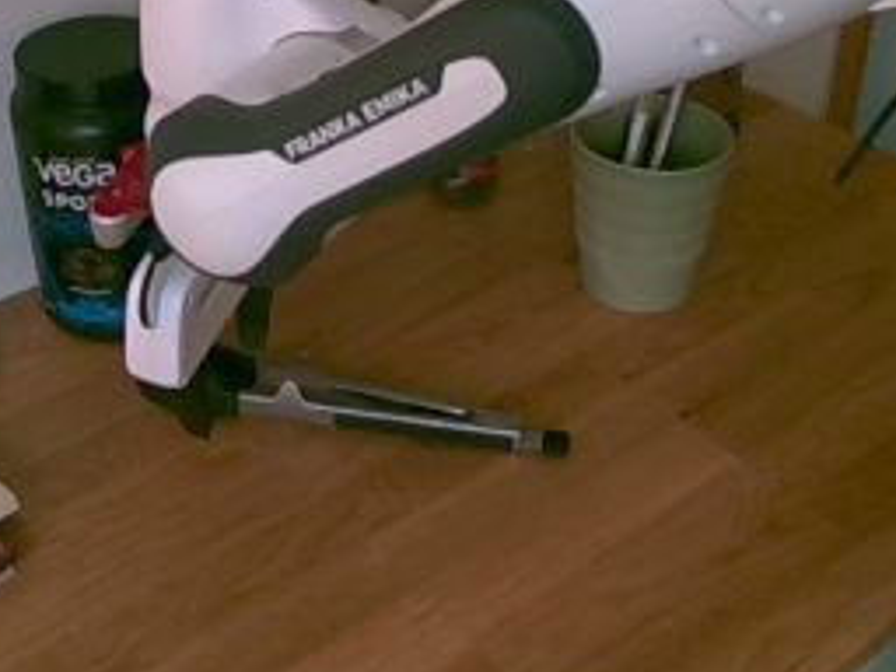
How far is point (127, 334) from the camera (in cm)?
80.2
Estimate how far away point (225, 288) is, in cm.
84.5
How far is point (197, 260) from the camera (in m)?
0.676
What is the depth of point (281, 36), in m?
0.733
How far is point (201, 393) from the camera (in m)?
0.875
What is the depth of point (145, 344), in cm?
80.0
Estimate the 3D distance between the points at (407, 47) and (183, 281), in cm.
26.4
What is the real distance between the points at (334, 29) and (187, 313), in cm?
19.1
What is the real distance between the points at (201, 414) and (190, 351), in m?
0.094
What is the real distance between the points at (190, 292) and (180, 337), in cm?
2.7
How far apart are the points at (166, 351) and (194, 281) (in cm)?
4.4
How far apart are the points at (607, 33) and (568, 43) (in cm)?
1.6
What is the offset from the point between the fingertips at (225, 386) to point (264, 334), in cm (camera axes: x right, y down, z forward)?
2.5, -3.4, 1.7
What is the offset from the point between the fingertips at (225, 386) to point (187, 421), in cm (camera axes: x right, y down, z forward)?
-2.2, 1.5, -4.4
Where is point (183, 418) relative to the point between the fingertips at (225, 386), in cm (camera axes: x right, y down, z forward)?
-2.4, 1.3, -4.5
